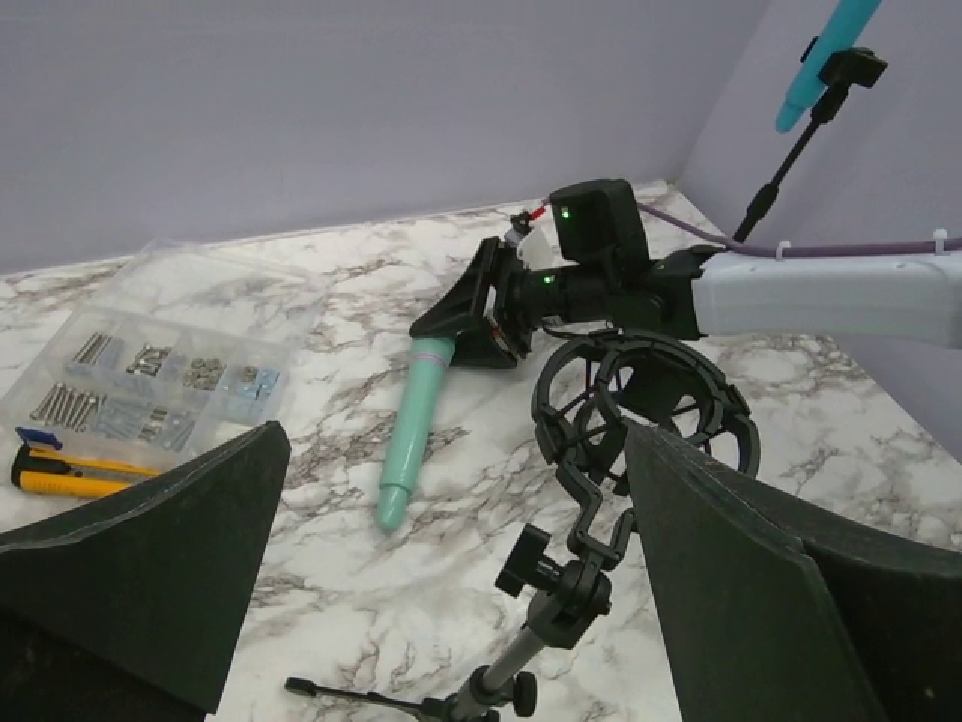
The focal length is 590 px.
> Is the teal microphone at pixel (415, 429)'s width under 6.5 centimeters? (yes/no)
Yes
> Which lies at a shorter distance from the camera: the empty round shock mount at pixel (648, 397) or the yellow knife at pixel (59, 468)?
empty round shock mount
